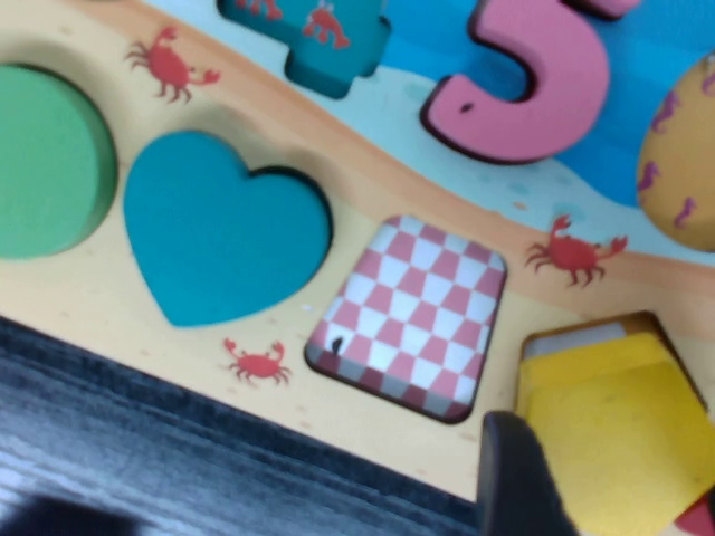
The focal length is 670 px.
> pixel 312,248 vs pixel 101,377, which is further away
pixel 101,377
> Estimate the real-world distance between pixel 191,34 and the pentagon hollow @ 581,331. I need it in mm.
70
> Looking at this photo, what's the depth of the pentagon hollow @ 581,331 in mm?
100
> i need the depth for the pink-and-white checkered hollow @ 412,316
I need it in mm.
104
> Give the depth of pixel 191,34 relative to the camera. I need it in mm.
94
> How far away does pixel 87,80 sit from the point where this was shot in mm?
96
